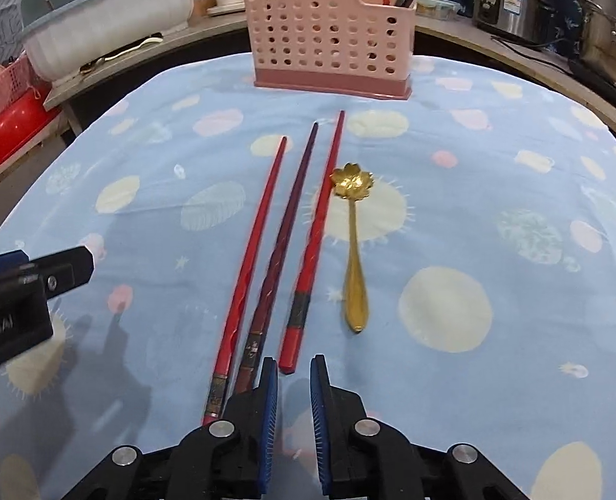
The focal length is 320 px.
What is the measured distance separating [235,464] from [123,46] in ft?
2.567

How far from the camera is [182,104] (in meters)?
0.332

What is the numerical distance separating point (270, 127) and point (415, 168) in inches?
5.25

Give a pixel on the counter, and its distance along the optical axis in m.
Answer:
(523,365), 0.122 m

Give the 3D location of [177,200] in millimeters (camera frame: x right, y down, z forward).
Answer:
(-95, -38, 219)

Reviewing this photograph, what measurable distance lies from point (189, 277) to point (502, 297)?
175 mm

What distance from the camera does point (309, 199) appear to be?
0.677ft

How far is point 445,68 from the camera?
1.175 ft

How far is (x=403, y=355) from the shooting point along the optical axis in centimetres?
13.5

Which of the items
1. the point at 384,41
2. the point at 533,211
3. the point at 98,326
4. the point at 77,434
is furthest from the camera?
the point at 384,41

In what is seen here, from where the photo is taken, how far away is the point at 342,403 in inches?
3.28

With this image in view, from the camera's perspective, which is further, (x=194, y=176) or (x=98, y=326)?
(x=194, y=176)

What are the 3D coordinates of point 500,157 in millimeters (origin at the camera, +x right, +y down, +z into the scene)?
(162, -83, 227)

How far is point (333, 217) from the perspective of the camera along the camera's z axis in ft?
0.638

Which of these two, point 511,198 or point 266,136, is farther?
point 266,136

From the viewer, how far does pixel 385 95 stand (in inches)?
12.00

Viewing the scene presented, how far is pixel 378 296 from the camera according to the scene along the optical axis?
6.18 inches

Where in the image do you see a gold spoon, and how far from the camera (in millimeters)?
[354, 252], 176 millimeters

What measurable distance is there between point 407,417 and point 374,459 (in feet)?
0.216
